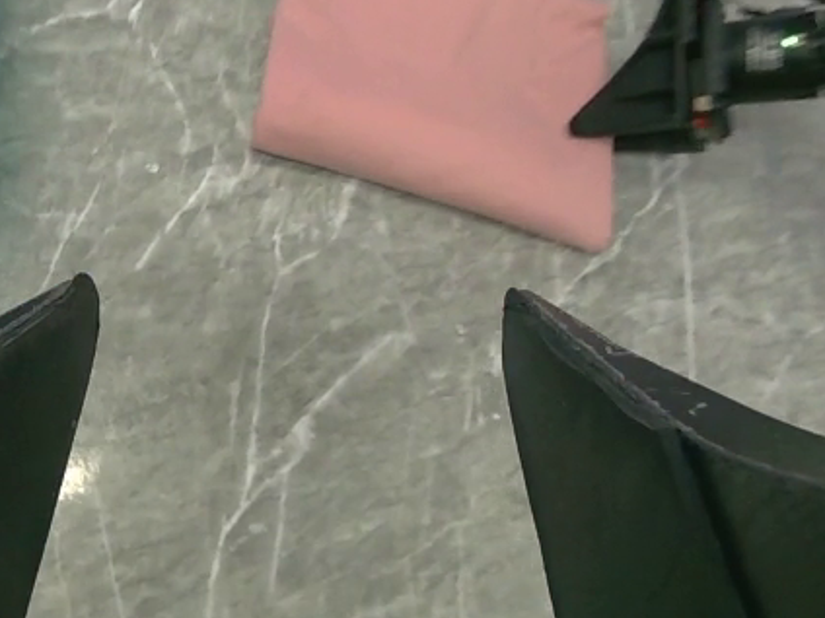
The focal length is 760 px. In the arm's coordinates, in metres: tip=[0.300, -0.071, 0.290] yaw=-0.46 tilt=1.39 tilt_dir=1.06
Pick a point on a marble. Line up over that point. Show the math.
Marble: at (294, 496)
Going straight down, the gripper lands at: (156, 495)
Error right in the image ≈ 0.072 m
Error up in the image ≈ 0.004 m
Image right, in the arm's axes = (cos(yaw), sin(yaw)) = (cos(-0.46), sin(-0.46)) = (0.896, -0.444)
Image up, in the arm's axes = (-sin(yaw), cos(yaw)) = (0.444, 0.896)
Move = error right × image right + error up × image up = 0.072 × (0.896, -0.444) + 0.004 × (0.444, 0.896) = (0.066, -0.028) m
Target = tip + move = (0.300, -0.071) + (0.066, -0.028) = (0.366, -0.099) m
Distance to move = √(0.066² + (-0.028)²) = 0.072 m
Lined up already (within 0.02 m)? 0.072 ≥ 0.02, so no
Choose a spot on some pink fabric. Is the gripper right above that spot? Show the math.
Pink fabric: at (432, 80)
Going straight down, the gripper lands at: (156, 495)
Error right in the image ≈ 0.149 m
Error up in the image ≈ 0.274 m
Image right, in the arm's axes = (cos(yaw), sin(yaw)) = (cos(-0.46), sin(-0.46)) = (0.896, -0.444)
Image up, in the arm's axes = (-sin(yaw), cos(yaw)) = (0.444, 0.896)
Move = error right × image right + error up × image up = 0.149 × (0.896, -0.444) + 0.274 × (0.444, 0.896) = (0.255, 0.179) m
Target = tip + move = (0.300, -0.071) + (0.255, 0.179) = (0.555, 0.108) m
Distance to move = √(0.255² + 0.179²) = 0.312 m
Lined up (within 0.02 m)? 0.312 ≥ 0.02, so no
